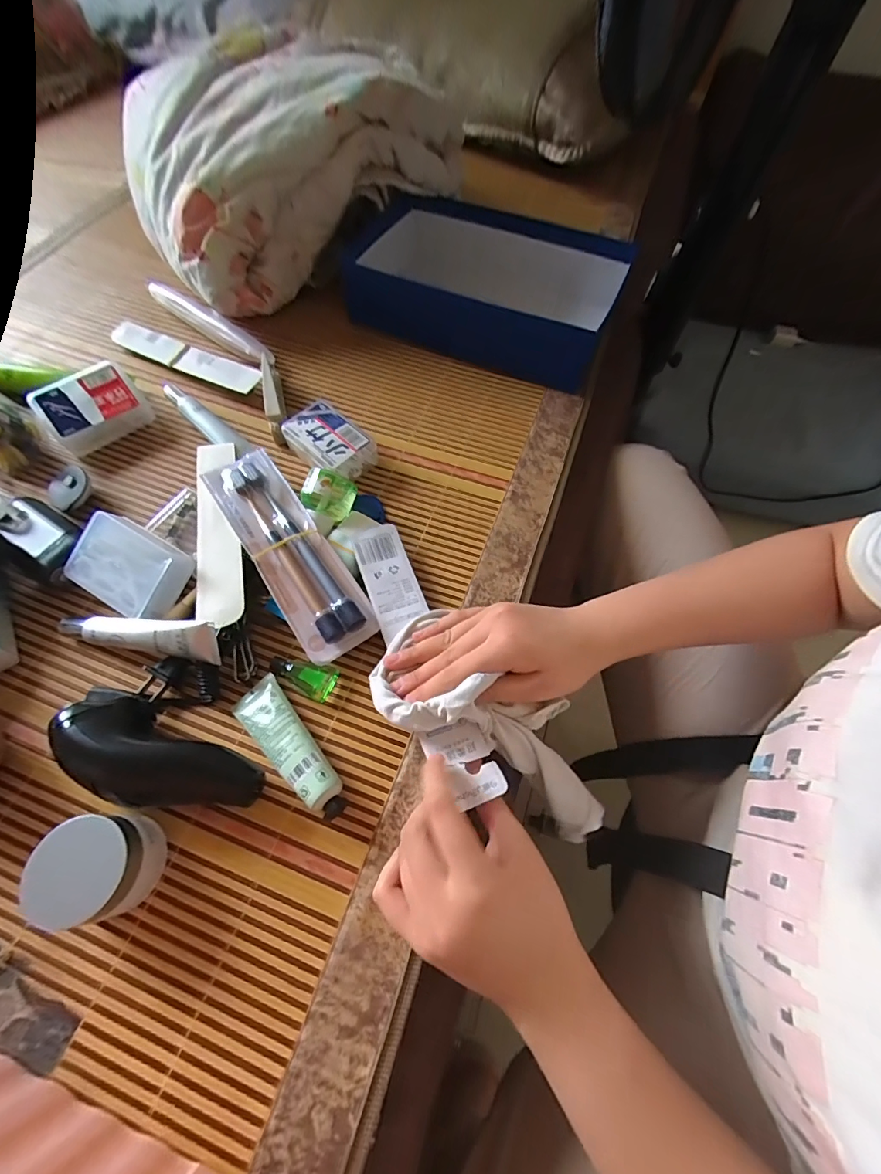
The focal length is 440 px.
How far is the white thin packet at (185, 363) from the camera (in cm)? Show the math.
Edge pixels: (111, 332), (259, 385)
Actual size ≈ 17.9 cm
Size in pixels = √((259 − 111)² + (385 − 332)²) = 157 px
Depth = focal length × actual size ÷ size in pixels = 440 × 17.9 ÷ 157 = 50.2 cm
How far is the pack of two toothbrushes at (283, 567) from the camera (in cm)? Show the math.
Edge pixels: (234, 461), (350, 649)
Actual size ≈ 18.5 cm
Size in pixels = √((350 − 234)² + (649 − 461)²) = 221 px
Depth = focal length × actual size ÷ size in pixels = 440 × 18.5 ÷ 221 = 36.8 cm
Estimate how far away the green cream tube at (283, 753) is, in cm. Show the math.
Edge pixels: (249, 690), (342, 811)
Actual size ≈ 10.4 cm
Size in pixels = √((342 − 249)² + (811 − 690)²) = 153 px
Depth = focal length × actual size ÷ size in pixels = 440 × 10.4 ÷ 153 = 29.9 cm
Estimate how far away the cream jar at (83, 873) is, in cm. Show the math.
Edge pixels: (21, 873), (163, 873)
Actual size ≈ 8.3 cm
Size in pixels = 163 − 21 = 142 px
Depth = focal length × actual size ÷ size in pixels = 440 × 8.3 ÷ 142 = 25.7 cm
